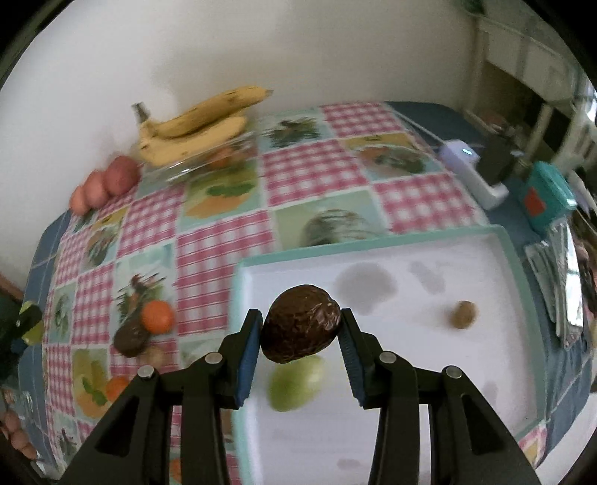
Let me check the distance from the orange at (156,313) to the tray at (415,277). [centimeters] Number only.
25.6
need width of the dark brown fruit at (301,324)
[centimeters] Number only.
4.0
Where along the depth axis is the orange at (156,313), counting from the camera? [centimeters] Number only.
19.1
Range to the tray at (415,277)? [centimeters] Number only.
20.1
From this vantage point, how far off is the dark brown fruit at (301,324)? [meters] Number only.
0.098
